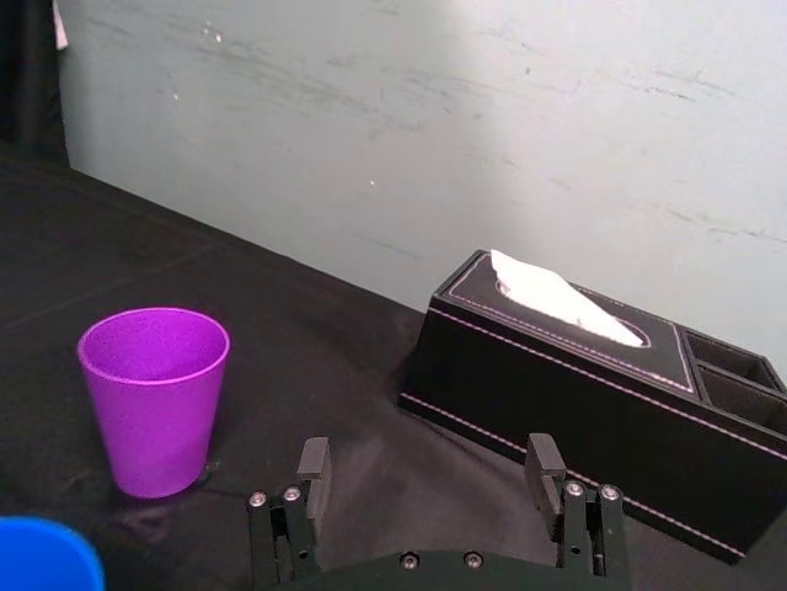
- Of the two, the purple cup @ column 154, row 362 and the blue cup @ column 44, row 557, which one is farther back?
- The purple cup
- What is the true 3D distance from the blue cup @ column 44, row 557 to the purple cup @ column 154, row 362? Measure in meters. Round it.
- 0.13 meters
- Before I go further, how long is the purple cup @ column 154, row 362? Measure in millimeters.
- 94 millimeters
